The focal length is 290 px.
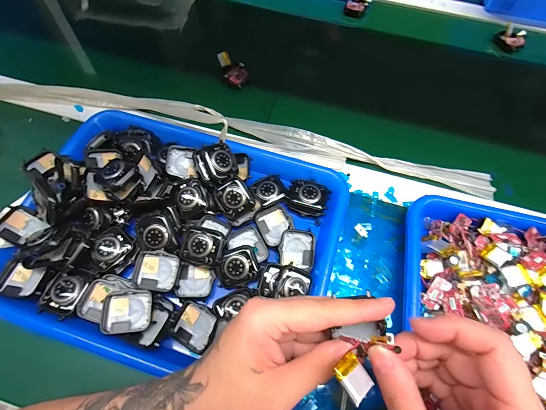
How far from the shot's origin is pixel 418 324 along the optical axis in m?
0.174

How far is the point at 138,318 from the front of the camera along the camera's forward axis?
27.0 centimetres

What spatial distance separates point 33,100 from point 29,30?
2.412 feet

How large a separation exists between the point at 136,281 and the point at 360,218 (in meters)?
0.253

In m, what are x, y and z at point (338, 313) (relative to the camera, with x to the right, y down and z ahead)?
(0.040, 0.066, 0.175)

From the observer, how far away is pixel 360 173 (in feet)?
1.207

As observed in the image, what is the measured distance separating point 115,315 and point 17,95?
35.4cm

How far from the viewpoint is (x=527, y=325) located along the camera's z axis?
0.246m

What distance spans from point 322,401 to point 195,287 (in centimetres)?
16.1

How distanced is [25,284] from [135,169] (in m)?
0.154

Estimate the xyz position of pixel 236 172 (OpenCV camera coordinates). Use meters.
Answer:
(-0.043, -0.038, 0.335)

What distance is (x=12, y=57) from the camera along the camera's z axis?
90.1 centimetres

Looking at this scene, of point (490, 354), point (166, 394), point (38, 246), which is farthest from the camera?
point (38, 246)

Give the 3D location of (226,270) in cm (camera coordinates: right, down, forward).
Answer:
(-4.7, 6.7, 29.2)

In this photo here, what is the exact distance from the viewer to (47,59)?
995mm

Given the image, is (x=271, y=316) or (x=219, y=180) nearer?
(x=271, y=316)

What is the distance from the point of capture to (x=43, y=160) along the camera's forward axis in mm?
311

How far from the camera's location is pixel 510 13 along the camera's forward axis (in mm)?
518

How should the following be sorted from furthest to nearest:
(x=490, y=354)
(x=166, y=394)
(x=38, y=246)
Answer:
1. (x=38, y=246)
2. (x=166, y=394)
3. (x=490, y=354)

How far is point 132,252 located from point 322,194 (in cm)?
21.5

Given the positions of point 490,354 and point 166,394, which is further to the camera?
point 166,394

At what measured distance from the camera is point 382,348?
0.592ft

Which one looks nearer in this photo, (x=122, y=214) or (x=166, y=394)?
(x=166, y=394)
